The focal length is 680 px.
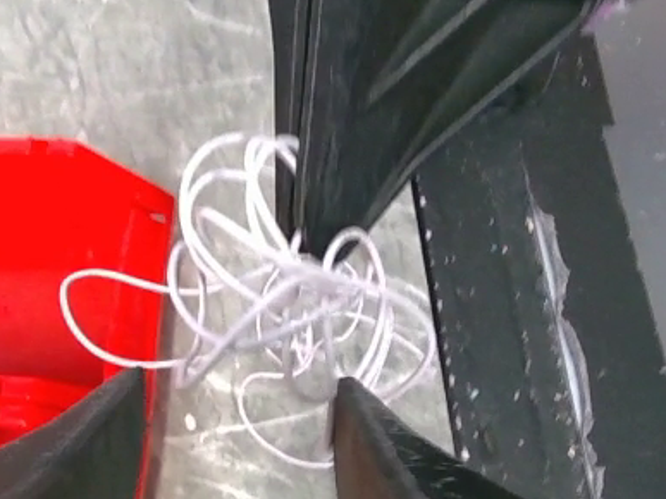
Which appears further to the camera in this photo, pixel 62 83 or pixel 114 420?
pixel 62 83

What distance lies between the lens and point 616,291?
383mm

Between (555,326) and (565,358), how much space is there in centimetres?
1.8

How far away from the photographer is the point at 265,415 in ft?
1.120

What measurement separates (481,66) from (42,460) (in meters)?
0.121

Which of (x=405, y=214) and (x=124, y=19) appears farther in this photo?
(x=124, y=19)

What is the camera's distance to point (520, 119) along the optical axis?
1.378 feet

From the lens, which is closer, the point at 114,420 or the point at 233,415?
the point at 114,420

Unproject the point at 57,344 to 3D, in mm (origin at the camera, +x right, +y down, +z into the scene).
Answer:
(-146, 50, 341)

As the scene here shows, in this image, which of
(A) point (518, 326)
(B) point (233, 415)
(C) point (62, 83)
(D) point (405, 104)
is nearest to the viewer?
(D) point (405, 104)

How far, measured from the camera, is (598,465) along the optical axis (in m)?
0.346

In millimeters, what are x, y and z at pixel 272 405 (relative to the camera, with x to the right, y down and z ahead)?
(-31, 81, 344)

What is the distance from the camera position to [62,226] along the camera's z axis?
36.0cm

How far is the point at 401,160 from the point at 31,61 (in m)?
0.339

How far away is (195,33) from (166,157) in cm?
8.9

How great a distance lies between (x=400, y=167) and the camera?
0.153 metres

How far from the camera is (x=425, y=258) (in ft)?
1.263

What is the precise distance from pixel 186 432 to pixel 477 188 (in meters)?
0.213

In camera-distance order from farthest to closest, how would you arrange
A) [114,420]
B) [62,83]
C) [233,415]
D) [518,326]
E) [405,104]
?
[62,83] > [518,326] > [233,415] > [405,104] > [114,420]

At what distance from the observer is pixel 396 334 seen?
1.194 ft

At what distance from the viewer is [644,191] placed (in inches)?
16.11

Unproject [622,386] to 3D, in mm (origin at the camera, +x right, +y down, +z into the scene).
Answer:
(151, 72, 363)

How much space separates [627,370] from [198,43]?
31.1cm
